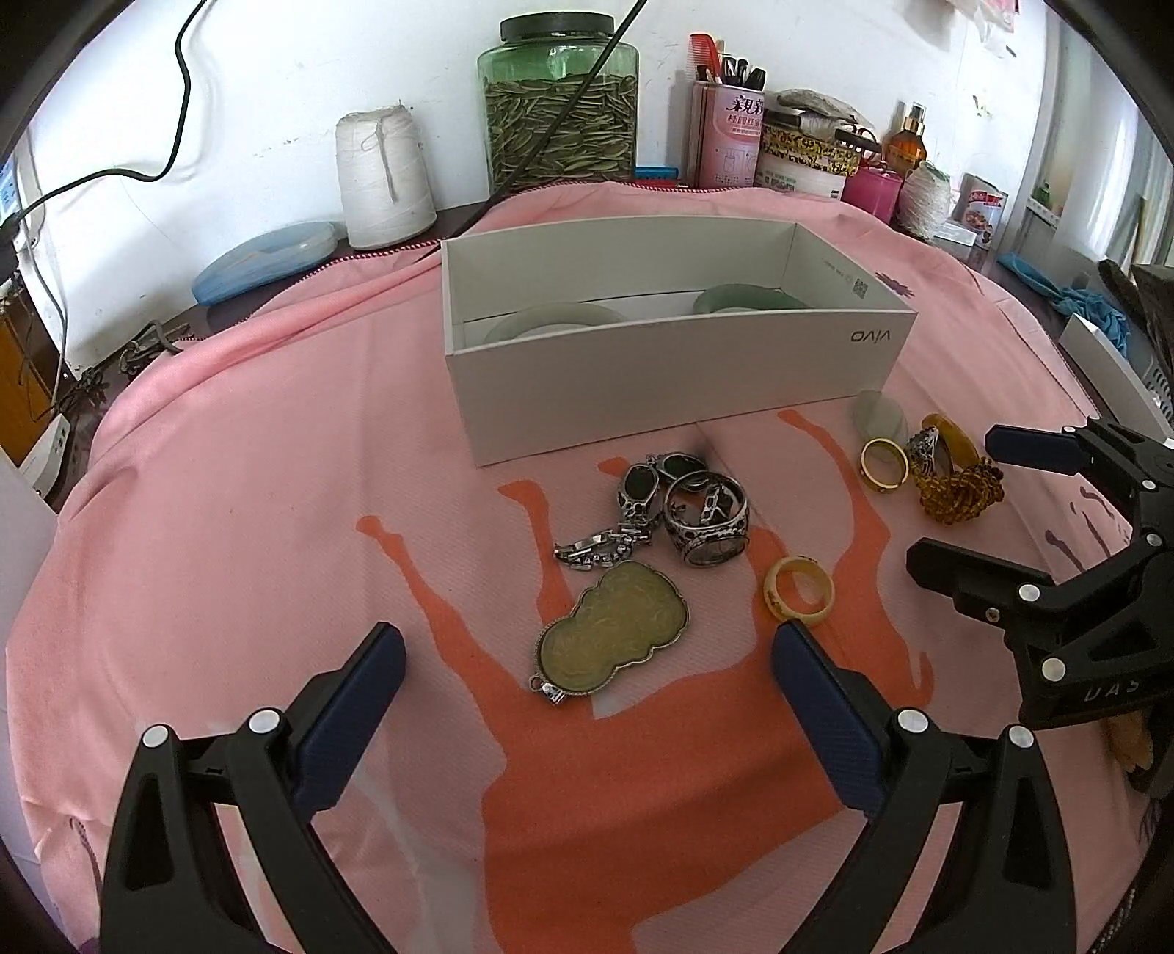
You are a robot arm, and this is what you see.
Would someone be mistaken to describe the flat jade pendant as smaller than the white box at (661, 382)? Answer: no
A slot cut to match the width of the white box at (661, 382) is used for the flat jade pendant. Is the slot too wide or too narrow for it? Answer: too wide
